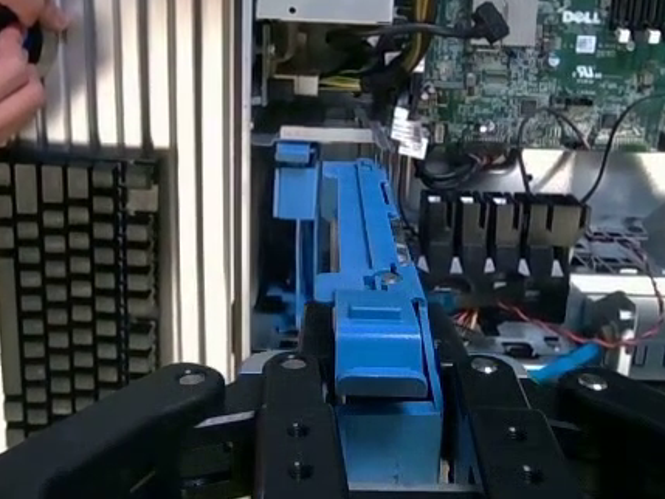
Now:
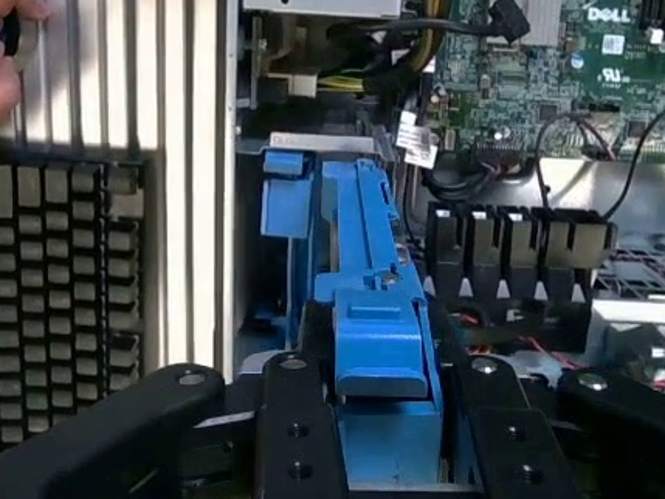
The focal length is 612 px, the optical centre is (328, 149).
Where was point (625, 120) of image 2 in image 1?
[598, 112]
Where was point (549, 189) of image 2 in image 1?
[531, 177]
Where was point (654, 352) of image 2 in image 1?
[622, 315]
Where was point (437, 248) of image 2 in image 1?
[430, 230]
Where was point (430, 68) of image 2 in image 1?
[420, 69]
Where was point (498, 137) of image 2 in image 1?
[483, 130]
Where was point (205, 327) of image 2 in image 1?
[216, 312]
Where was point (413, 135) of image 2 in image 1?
[406, 129]
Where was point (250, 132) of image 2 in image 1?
[261, 127]
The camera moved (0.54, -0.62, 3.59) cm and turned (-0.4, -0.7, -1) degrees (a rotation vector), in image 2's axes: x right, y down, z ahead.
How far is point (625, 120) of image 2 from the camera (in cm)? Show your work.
In image 1: (598, 112)
Lens distortion: small
Corrected for the turn = (598, 112) rotated by (0.4, 0.7, 1) degrees = (608, 112)
Disparity in x = 608 - 625 = -17 px
Pixels from centre = 608 - 328 = 280 px
Depth = (focal length · move right - pixels from centre · move ahead) / disparity = (612 · 0.54 - 280 · 3.59) / (-17) = (330.48 - 1005.2) / (-17) = -674.72 / (-17) = 39.7 cm
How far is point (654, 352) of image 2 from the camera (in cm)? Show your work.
In image 1: (622, 315)
Lens distortion: small
Corrected for the turn = (622, 315) rotated by (0.4, 0.7, 1) degrees = (628, 317)
Disparity in y = 317 - 352 = -35 px
Pixels from centre = 317 - 149 = 168 px
Depth = (focal length · move down - pixels from centre · move ahead) / disparity = (612 · (-0.62) - 168 · 3.59) / (-35) = (-379.44 - 603.12) / (-35) = -982.56 / (-35) = 28.1 cm
